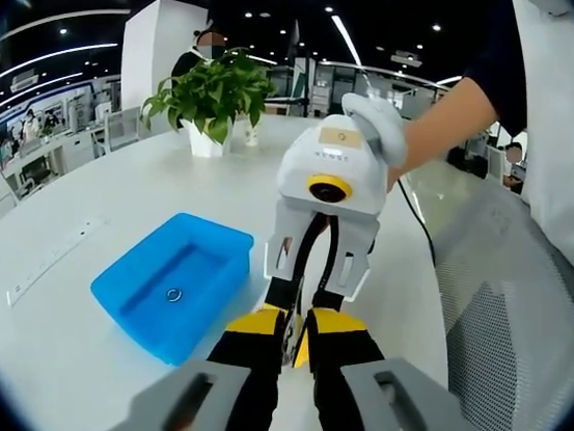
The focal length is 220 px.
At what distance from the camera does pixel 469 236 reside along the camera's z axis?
255mm

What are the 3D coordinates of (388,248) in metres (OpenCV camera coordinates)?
(0.160, 0.053, 0.318)

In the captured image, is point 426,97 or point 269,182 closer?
point 269,182

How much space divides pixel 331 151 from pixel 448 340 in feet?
0.899

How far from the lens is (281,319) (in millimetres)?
101

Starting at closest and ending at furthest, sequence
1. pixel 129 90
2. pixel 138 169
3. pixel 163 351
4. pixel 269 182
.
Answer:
pixel 163 351 → pixel 269 182 → pixel 138 169 → pixel 129 90

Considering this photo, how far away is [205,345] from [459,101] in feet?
1.250

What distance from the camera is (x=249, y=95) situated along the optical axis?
522 mm

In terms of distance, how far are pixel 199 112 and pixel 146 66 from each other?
9.446ft

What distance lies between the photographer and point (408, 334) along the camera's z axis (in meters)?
0.189

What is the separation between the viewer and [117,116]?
164.9 centimetres

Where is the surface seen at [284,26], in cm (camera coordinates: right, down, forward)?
(-8.5, -395.2, 333.2)

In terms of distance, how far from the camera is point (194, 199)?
1.357ft

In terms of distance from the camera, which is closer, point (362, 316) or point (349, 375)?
point (349, 375)

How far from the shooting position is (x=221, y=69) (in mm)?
505

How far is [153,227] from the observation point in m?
0.325

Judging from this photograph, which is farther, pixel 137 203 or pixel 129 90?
pixel 129 90

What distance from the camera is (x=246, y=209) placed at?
0.396 m

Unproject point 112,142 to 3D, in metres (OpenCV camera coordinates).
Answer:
(-1.908, -0.771, 1.727)

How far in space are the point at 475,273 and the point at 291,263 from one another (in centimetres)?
26.8

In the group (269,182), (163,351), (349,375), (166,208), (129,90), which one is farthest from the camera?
(129,90)

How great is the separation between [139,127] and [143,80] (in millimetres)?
898

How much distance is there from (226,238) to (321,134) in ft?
0.596
